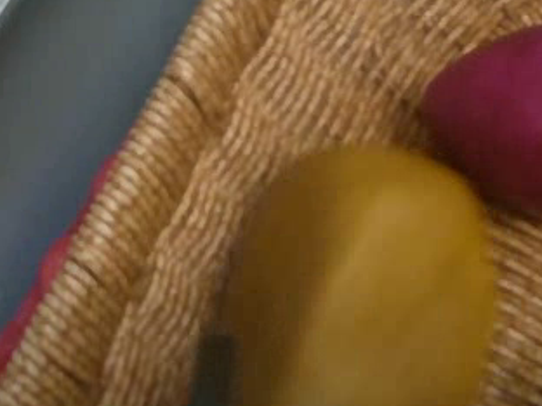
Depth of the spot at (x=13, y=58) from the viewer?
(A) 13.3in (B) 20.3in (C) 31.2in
(A) 13.3in
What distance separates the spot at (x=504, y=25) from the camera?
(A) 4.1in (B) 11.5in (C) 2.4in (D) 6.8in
(B) 11.5in
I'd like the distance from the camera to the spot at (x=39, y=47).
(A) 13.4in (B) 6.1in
(A) 13.4in
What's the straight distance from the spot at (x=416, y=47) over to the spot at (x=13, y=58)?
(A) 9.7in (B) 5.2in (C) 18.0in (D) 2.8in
(B) 5.2in
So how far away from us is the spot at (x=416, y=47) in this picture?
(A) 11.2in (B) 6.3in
(A) 11.2in
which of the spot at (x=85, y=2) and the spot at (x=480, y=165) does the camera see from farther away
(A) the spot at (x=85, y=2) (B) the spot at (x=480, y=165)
(A) the spot at (x=85, y=2)
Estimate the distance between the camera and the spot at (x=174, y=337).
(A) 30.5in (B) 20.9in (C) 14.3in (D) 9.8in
(D) 9.8in
